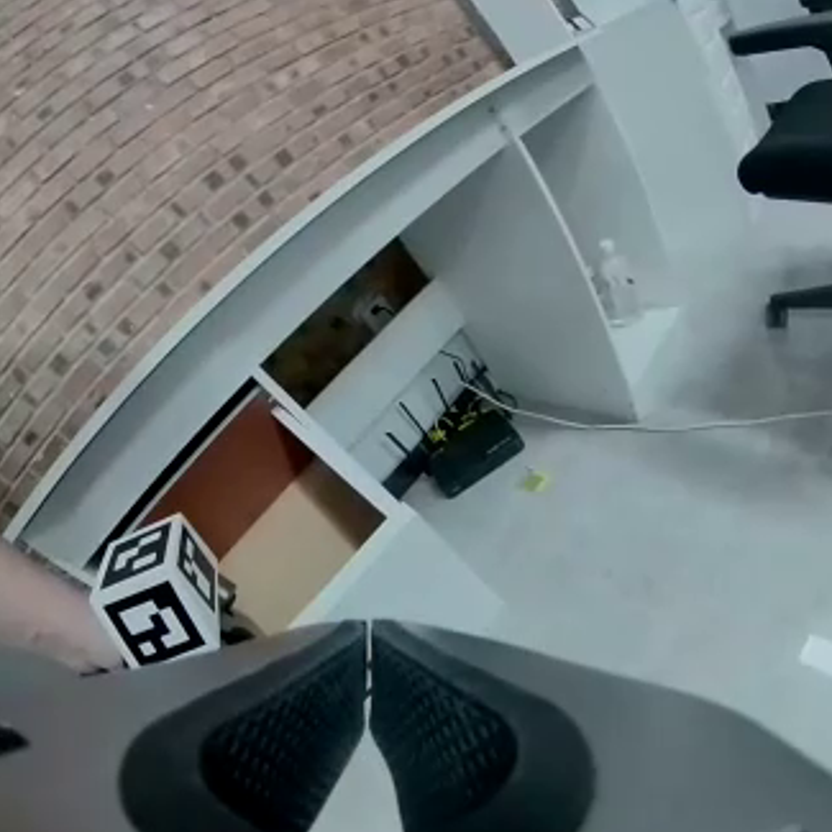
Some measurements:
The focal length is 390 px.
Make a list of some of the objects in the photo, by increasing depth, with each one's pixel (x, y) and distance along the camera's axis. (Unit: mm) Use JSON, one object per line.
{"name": "white marker cube", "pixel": [157, 587], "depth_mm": 214}
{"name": "clear plastic bottle", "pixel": [615, 277], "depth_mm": 810}
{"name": "white shelf", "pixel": [413, 339], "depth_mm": 985}

